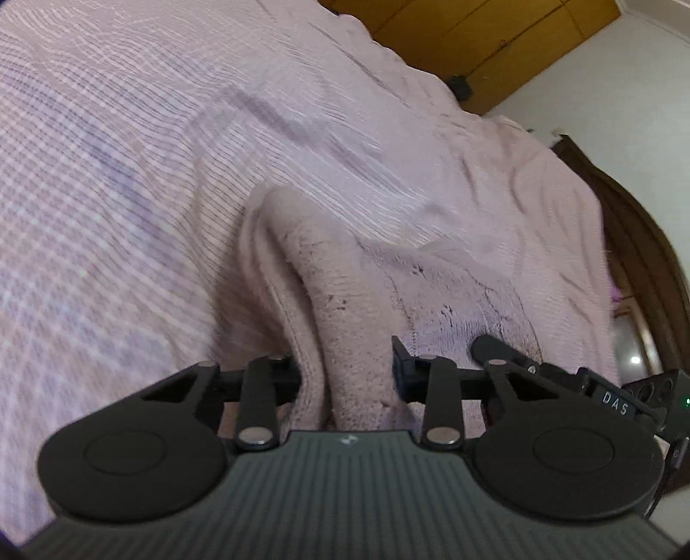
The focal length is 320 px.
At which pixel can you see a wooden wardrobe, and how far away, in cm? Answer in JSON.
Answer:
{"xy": [474, 38], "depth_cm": 204.6}

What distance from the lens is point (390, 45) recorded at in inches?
85.73

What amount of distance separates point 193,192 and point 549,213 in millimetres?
1318

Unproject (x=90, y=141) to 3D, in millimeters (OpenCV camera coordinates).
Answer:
(-201, -102, 170)

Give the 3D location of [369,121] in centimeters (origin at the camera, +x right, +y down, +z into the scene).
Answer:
(3.4, -26.7, 51.9)

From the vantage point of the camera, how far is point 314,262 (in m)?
0.14

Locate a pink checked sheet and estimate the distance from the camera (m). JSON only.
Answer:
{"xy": [129, 193], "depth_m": 0.185}

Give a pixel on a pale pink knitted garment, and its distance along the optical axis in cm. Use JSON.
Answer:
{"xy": [345, 301], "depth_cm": 13.0}

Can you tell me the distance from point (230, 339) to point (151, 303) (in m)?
0.06

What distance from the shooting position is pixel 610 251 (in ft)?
4.18

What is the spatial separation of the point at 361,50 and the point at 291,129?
71.7 cm

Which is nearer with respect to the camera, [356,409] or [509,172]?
[356,409]

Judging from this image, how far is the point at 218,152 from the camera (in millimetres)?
258

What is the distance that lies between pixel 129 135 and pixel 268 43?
368 millimetres

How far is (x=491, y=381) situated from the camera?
84 mm

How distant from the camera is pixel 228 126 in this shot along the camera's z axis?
10.97 inches

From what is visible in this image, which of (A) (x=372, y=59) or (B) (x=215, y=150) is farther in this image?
(A) (x=372, y=59)

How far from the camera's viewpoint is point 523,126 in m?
2.26

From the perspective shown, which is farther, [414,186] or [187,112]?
[414,186]

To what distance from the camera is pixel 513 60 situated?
2143 mm
